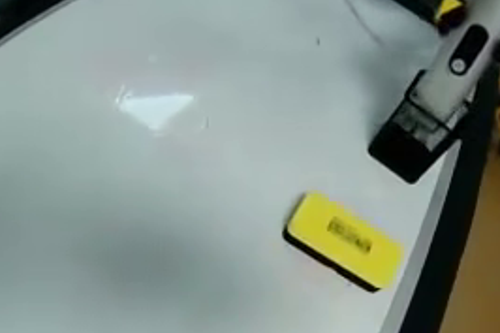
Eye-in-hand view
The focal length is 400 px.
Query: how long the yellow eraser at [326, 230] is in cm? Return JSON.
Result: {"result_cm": 11.0}
